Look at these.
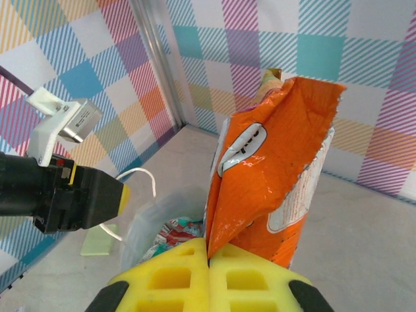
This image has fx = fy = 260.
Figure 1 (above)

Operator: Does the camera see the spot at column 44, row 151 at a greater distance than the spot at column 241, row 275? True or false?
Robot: True.
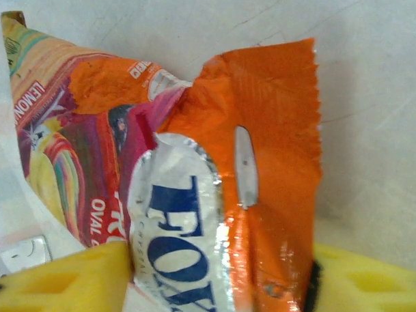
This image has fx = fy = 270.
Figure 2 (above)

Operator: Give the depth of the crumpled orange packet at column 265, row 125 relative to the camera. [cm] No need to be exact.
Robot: About 6 centimetres.
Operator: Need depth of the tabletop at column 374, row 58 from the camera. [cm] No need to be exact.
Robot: About 7 centimetres.
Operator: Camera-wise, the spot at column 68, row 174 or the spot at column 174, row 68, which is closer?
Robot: The spot at column 68, row 174.
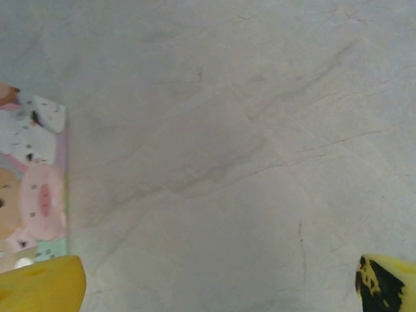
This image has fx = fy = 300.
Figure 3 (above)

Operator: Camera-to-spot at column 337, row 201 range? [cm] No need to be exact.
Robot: About 21 centimetres.
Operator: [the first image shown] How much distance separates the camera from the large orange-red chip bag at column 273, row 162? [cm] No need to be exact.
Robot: About 8 centimetres.
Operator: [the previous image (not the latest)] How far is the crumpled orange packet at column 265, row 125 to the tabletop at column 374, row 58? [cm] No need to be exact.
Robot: About 4 centimetres.
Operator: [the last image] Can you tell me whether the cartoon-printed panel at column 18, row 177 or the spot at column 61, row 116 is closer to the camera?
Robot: The cartoon-printed panel at column 18, row 177.
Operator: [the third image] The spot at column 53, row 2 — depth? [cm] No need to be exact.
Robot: About 37 centimetres.
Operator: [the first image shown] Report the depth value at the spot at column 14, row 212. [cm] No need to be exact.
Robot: About 23 centimetres.
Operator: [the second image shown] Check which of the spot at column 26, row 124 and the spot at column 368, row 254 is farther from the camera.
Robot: The spot at column 26, row 124.
